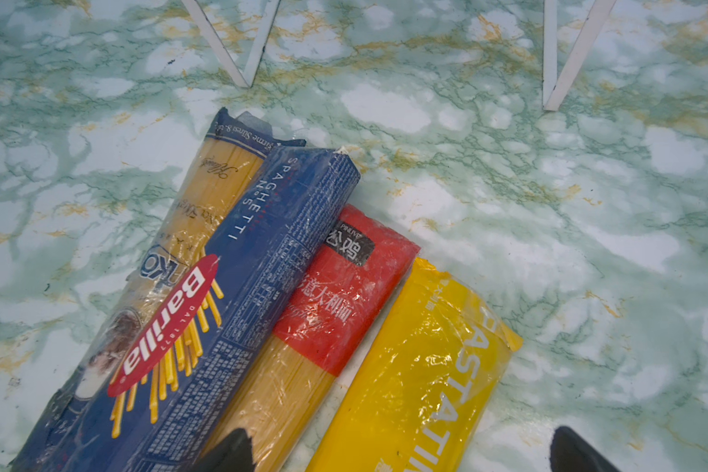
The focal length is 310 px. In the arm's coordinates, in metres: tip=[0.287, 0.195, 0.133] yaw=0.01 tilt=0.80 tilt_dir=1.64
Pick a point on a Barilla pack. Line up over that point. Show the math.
Barilla pack: pixel (138, 435)
Going straight down, the gripper lands at: (405, 413)
Gap right in the image ~ -0.128 m
Gap up in the image ~ -0.007 m
Image right, in the arm's axes = (cos(yaw), sin(yaw)) = (cos(0.01), sin(0.01)) = (1.000, 0.010)
Image up, in the arm's axes = (-sin(yaw), cos(yaw)) = (-0.010, 1.000)
Move = gap right * image right + gap up * image up = -0.128 * (1.000, 0.010) + (-0.007) * (-0.010, 1.000) = (-0.128, -0.008) m
New position = tip + move = (0.287, 0.195) + (-0.128, -0.008) = (0.159, 0.187) m
Distance to move = sqrt((-0.128)**2 + (-0.008)**2) = 0.128 m
Lined up to begin with (within 0.02 m)? 0.128 >= 0.02, so no
